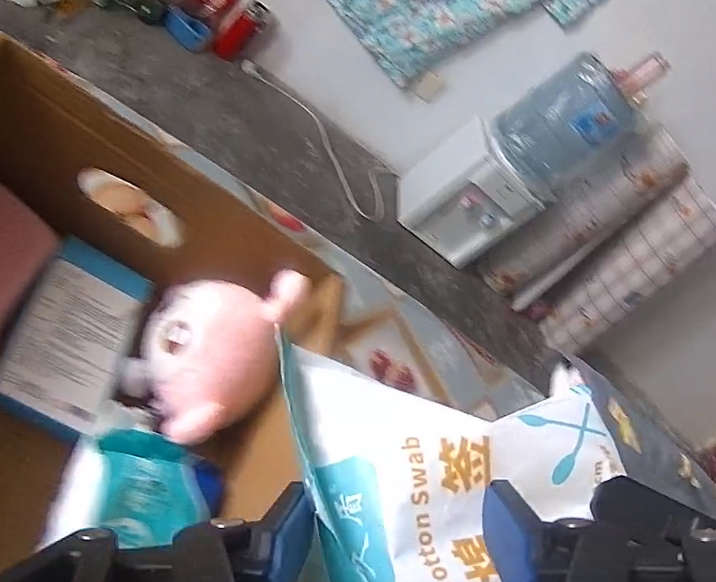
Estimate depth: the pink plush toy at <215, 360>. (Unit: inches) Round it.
14

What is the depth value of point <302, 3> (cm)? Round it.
174

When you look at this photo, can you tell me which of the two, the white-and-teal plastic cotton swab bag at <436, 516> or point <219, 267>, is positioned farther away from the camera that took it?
point <219, 267>

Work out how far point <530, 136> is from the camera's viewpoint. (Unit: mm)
1700

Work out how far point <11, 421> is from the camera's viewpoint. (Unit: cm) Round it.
30

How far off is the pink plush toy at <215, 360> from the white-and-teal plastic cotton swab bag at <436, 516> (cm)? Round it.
24

